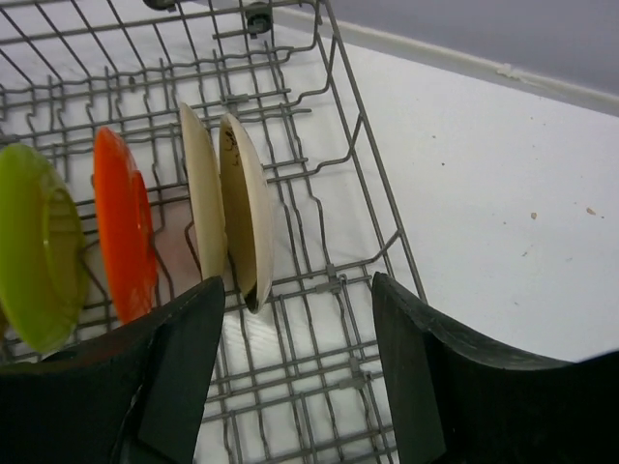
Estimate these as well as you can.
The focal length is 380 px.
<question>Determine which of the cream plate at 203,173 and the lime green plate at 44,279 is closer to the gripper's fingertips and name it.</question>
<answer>the cream plate</answer>
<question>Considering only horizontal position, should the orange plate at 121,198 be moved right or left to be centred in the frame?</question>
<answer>right</answer>
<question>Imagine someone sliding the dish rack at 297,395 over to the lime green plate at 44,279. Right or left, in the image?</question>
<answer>left</answer>
